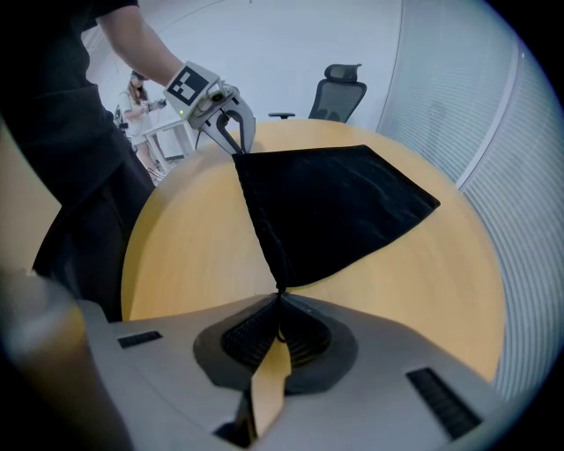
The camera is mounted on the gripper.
the bag @ (331, 207) range from camera: 17.0 cm.
depth to the spot at pixel (174, 241): 13.6 cm.
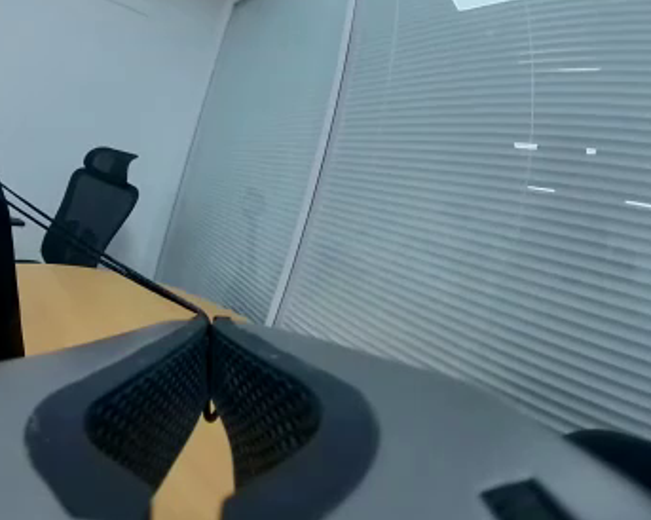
the spot at pixel (268, 14) range from camera: 107.2 cm.
depth to the spot at pixel (372, 310): 72.9 cm.
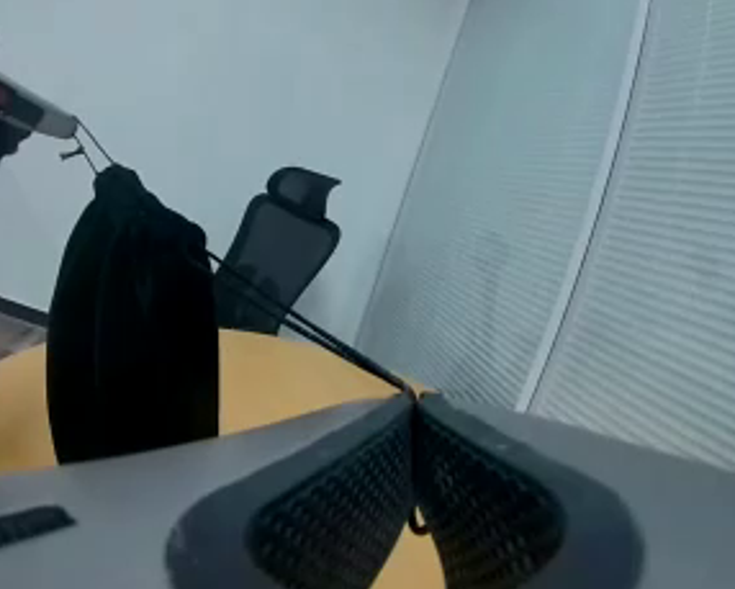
the spot at pixel (240, 86) range from camera: 149.9 cm.
depth to the spot at pixel (584, 358): 71.9 cm.
